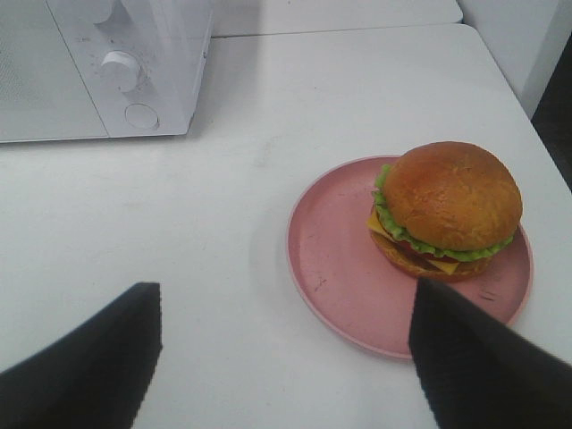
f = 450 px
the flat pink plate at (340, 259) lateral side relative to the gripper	Right
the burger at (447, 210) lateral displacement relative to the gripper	Right: 12.5 centimeters
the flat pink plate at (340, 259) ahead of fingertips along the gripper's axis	26.7 centimeters
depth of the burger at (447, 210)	33.6 centimeters
